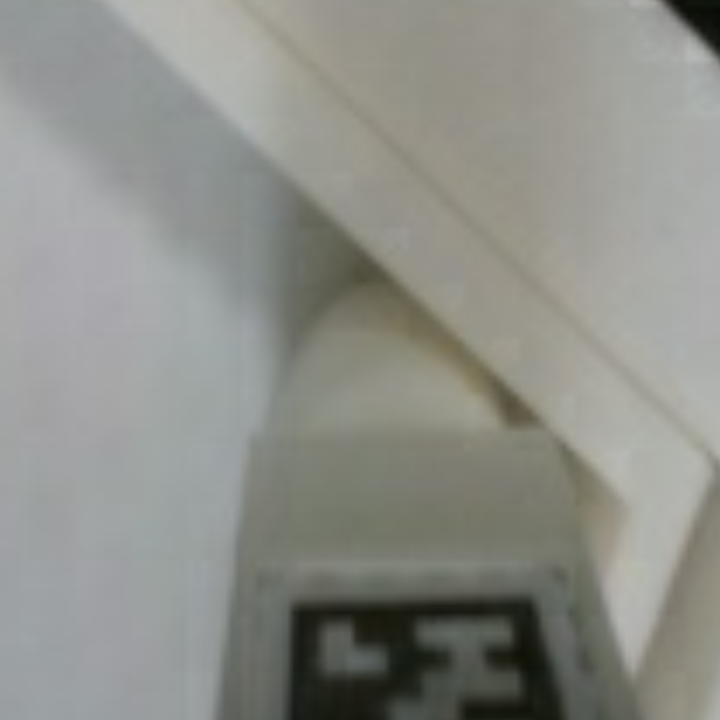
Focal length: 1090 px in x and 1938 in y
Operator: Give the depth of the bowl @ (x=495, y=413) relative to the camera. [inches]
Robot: Not in view
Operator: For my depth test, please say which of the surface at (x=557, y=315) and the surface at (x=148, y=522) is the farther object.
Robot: surface at (x=148, y=522)
